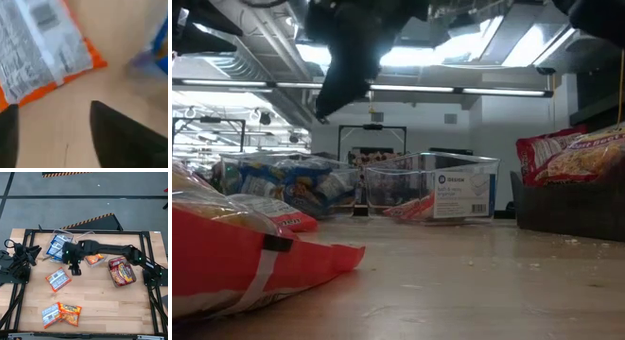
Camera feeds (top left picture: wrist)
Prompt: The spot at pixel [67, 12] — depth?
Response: 0.227 m.

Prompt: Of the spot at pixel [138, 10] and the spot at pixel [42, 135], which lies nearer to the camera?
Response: The spot at pixel [42, 135].

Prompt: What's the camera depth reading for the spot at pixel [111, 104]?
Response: 0.256 m.

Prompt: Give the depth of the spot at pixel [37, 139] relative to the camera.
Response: 0.236 m.

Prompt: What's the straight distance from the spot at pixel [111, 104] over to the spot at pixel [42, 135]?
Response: 0.081 m.

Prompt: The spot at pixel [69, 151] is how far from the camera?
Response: 0.241 m.

